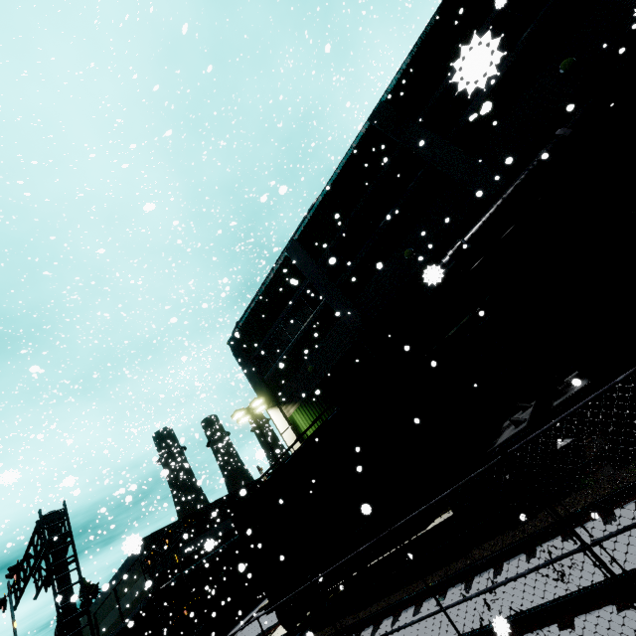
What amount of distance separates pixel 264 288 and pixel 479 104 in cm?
1411

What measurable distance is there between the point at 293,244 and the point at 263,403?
32.8 ft

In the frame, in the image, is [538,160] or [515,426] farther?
[538,160]

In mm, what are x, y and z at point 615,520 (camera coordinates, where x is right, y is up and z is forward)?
(4749, -3227, 5074)

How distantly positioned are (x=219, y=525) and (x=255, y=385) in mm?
25197

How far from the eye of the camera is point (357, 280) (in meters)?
16.1

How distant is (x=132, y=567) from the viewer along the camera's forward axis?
32.5 meters

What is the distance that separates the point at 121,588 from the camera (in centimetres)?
3416

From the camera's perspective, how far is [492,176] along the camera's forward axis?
40.1 ft

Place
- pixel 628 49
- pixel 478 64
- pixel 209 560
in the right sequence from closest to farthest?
1. pixel 478 64
2. pixel 628 49
3. pixel 209 560

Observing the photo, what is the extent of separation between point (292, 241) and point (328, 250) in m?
2.57

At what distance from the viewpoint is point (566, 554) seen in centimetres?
334

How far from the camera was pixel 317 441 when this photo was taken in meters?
11.2

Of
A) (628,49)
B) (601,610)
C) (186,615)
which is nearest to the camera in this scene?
(601,610)

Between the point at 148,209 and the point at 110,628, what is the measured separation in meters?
52.8

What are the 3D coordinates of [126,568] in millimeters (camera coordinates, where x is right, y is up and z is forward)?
(-19720, -25866, 32781)

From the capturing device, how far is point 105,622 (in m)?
36.9

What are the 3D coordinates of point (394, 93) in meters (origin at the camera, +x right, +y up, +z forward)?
(3.57, 10.53, 14.95)

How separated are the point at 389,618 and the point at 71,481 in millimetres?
7945

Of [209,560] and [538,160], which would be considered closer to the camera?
[538,160]

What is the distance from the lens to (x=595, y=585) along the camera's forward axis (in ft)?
12.8

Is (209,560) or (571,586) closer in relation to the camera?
(571,586)

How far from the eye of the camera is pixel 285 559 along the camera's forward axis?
1211 centimetres
